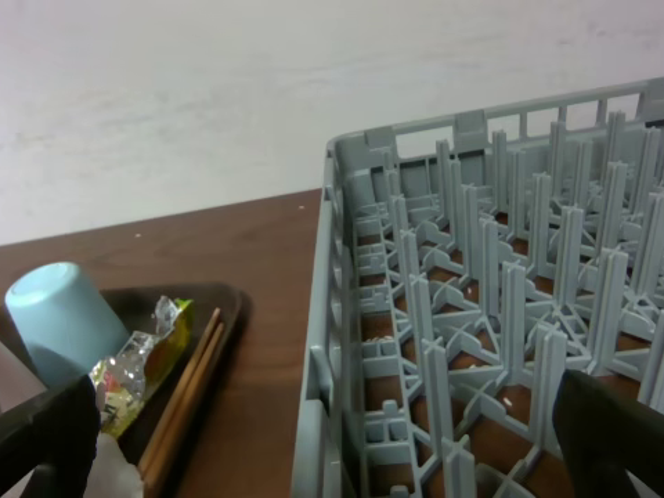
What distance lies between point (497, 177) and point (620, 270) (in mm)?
217

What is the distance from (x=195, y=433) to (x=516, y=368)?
0.211 m

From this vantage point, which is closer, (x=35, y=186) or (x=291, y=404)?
(x=291, y=404)

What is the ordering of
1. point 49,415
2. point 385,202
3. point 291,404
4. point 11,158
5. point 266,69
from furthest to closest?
point 11,158, point 266,69, point 385,202, point 291,404, point 49,415

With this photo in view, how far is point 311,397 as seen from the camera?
186mm

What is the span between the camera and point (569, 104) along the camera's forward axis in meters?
0.454

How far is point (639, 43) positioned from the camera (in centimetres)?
51.9

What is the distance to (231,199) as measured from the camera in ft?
2.046

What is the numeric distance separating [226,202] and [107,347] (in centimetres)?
30.1

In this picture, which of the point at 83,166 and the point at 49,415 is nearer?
the point at 49,415

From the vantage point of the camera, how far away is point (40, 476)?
8.3cm

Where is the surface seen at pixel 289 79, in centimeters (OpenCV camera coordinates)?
(-5.1, -20.6, 54.4)

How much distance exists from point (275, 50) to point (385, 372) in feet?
1.319

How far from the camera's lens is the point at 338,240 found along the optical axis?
0.313m

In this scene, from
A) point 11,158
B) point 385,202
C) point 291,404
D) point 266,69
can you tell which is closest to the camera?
point 291,404

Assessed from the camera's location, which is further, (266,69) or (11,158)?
(11,158)

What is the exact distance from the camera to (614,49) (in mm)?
522

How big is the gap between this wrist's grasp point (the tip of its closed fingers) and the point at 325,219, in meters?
0.216

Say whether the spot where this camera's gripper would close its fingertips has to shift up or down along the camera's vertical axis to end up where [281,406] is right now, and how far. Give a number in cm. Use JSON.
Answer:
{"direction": "down", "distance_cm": 7.2}

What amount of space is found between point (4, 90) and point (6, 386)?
1.463 ft

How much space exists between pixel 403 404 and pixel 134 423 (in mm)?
187

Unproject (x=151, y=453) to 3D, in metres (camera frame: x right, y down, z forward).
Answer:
(-0.111, 0.126, 0.275)

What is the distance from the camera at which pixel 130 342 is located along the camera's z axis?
0.349 meters

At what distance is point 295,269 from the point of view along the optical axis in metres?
0.452

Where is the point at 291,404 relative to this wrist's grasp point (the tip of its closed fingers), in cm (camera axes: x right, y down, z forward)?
(-2.6, 7.1, 20.9)

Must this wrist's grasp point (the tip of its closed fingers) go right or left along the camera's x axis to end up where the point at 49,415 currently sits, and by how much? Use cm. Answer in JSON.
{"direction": "left", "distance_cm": 5.2}

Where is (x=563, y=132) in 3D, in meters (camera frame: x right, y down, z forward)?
(0.210, -0.106, 0.406)
